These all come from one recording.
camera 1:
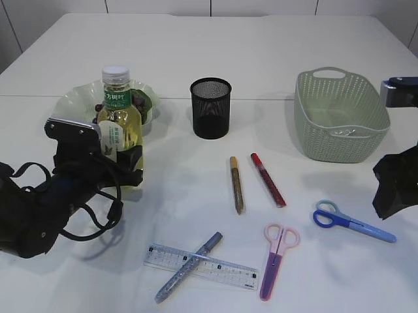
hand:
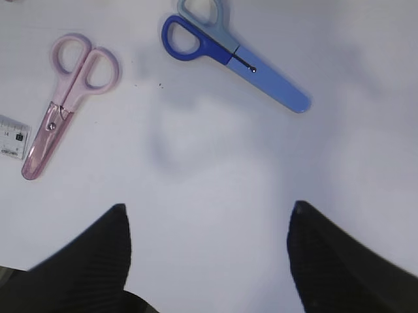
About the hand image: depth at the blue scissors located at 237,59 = 0.235 m
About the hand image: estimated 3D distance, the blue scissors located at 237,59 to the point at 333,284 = 0.181 m
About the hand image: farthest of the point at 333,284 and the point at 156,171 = the point at 156,171
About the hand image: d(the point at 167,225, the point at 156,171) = 0.048 m
